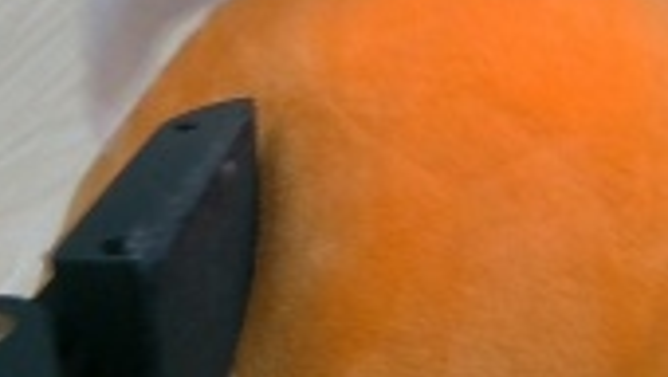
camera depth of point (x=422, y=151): 0.087 m.
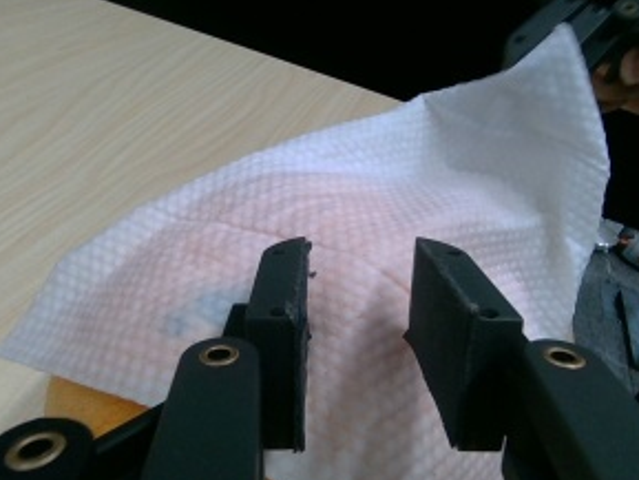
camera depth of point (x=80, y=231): 0.252 m.
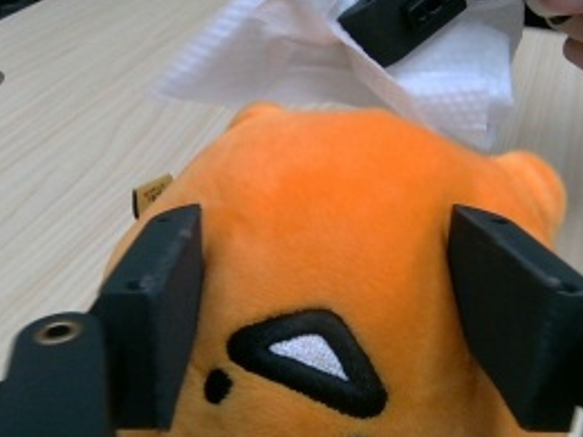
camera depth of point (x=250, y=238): 0.092 m.
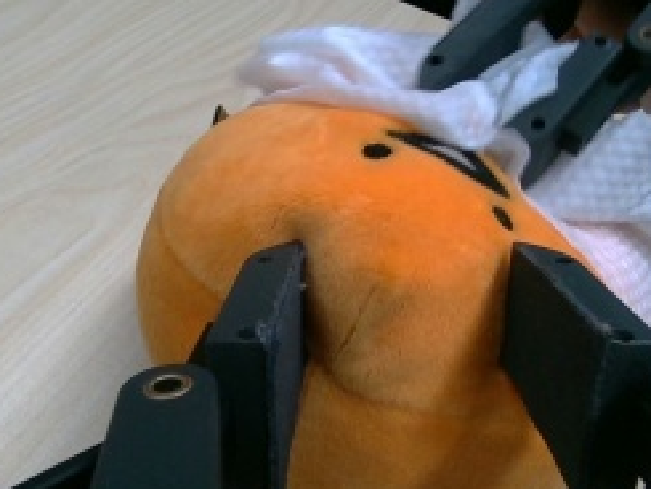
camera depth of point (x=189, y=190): 0.113 m.
